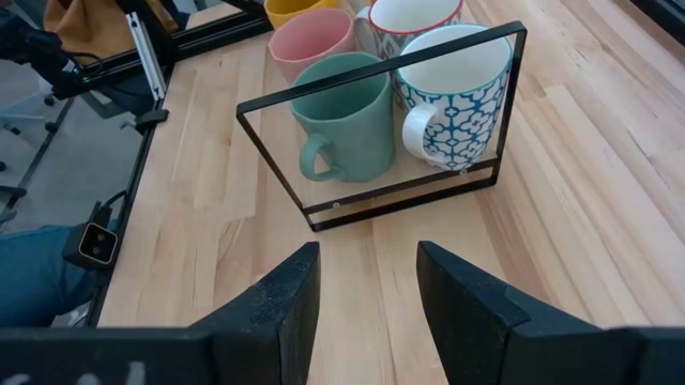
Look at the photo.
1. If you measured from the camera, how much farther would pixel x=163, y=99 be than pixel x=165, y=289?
Roughly 8.9 inches farther from the camera.
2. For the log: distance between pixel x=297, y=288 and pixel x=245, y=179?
Around 16.0 inches.
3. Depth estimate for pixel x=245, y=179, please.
18.2 inches, roughly.
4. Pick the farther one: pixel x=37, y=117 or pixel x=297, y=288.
Pixel x=37, y=117 is more distant.
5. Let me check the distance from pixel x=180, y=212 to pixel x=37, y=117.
~111.6 inches
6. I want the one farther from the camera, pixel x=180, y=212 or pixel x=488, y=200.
Pixel x=180, y=212 is further away.
